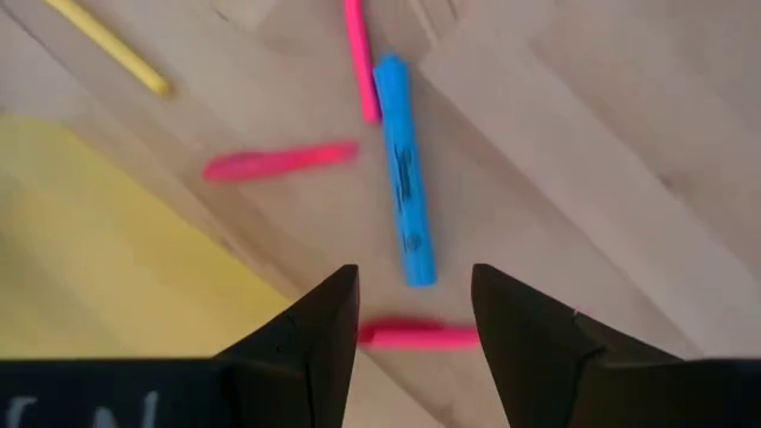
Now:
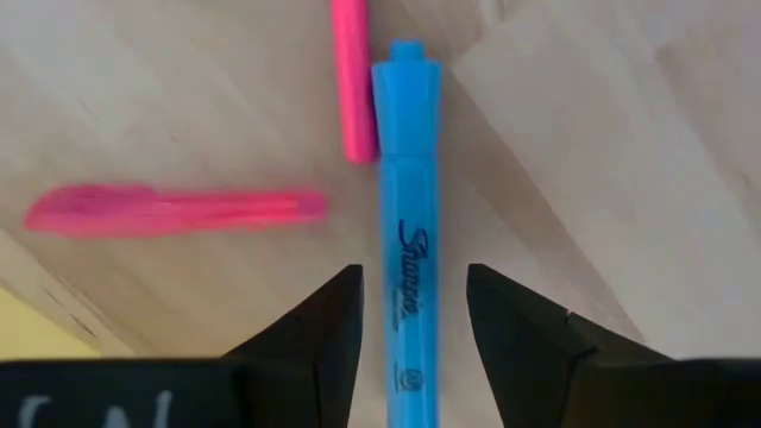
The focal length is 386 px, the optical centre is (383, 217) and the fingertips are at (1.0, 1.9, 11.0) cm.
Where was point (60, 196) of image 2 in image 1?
[216, 162]
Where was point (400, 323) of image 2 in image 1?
[402, 207]
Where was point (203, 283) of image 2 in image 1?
[290, 206]
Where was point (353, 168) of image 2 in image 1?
[370, 127]
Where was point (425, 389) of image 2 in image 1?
[424, 246]
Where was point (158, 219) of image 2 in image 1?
[266, 167]
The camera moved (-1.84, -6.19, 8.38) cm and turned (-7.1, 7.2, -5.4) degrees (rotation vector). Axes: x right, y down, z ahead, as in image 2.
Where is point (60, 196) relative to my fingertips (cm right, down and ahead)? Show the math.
In image 1: (216, 162)
Lens distortion: small
Without the rotation = (216, 162) rotated by (7.1, -7.2, 5.4) degrees = (158, 87)
Parallax in y = 87 - 196 = -109 px
Pixels from centre = 87 - 217 = -130 px
Depth = (focal length * move down - pixels from centre * move ahead) / parallax = (386 * (-6.19) - (-130) * 8.38) / (-109) = (-2389.34 - (-1089.4)) / (-109) = -1299.94 / (-109) = 11.9 cm
Right of the camera: about -10.1 cm
Down from the camera: about -0.7 cm
From the fingertips = (right, down, depth) - fingertips = (-10.1, -0.7, 11.9) - (1.0, 1.9, 11.0) = (-11.1, -2.6, 0.9) cm
Between the fingers? no
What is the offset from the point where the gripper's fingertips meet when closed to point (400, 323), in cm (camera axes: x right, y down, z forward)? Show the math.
In image 1: (402, 207)
Lens distortion: small
Without the rotation = (402, 207) rotated by (7.1, -7.2, 5.4) degrees = (357, 158)
Parallax in y = 158 - 323 = -165 px
Pixels from centre = 158 - 217 = -59 px
Depth = (focal length * move down - pixels from centre * move ahead) / parallax = (386 * (-6.19) - (-59) * 8.38) / (-165) = (-2389.34 - (-494.42)) / (-165) = -1894.92 / (-165) = 11.5 cm
Right of the camera = (x - centre x) * depth / focal length = (400 - 383) * 11.5 / 386 = 0.5 cm
Down from the camera = (y - centre y) * depth / focal length = (323 - 217) * 11.5 / 386 = 3.2 cm
From the fingertips = (right, down, depth) - fingertips = (0.5, 3.2, 11.5) - (1.0, 1.9, 11.0) = (-0.5, 1.3, 0.5) cm
Between the fingers? maybe
